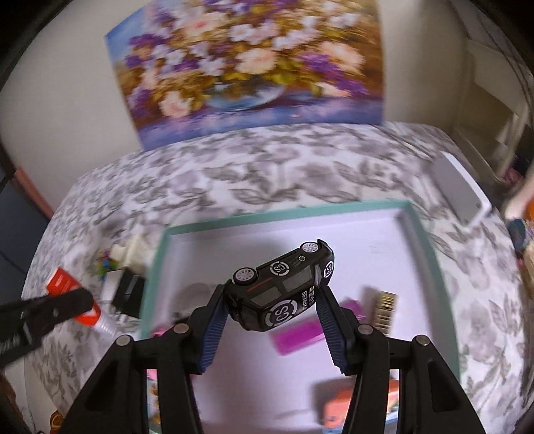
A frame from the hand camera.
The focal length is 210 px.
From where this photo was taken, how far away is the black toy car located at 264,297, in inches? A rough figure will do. Roughly 4 inches.
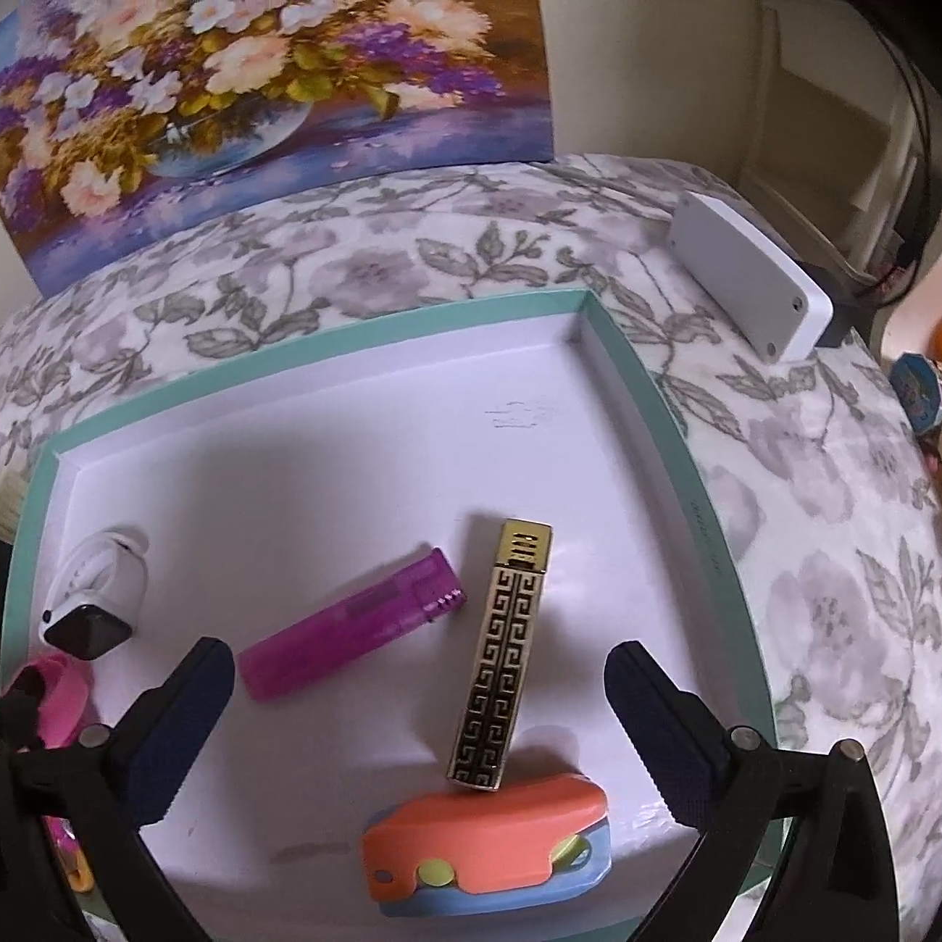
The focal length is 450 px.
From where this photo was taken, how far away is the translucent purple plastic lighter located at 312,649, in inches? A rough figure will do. Roughly 5 inches.
